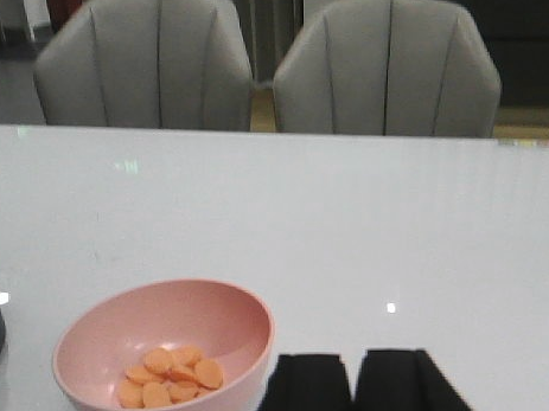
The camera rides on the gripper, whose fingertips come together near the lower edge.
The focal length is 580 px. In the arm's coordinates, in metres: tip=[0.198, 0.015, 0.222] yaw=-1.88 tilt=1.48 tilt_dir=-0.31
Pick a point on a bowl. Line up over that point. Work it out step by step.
Bowl: pixel (215, 315)
Spot straight below the gripper: below the picture
Offset right in the picture ≈ -0.103 m
Offset up in the picture ≈ 0.271 m
Picture right, in the arm's axes = (cos(yaw), sin(yaw)) = (cos(-1.88), sin(-1.88)) = (-0.304, -0.953)
Picture up, in the arm's axes = (-sin(yaw), cos(yaw)) = (0.953, -0.304)
Move = offset right · picture right + offset up · picture up = -0.103 · (-0.304, -0.953) + 0.271 · (0.953, -0.304) = (0.290, 0.016) m
New position = tip + move = (0.198, 0.015) + (0.290, 0.016) = (0.488, 0.031) m
Length of the move = √(0.290² + 0.016²) = 0.290 m
Already lined up (within 0.02 m)? 0.290 ≥ 0.02, so no
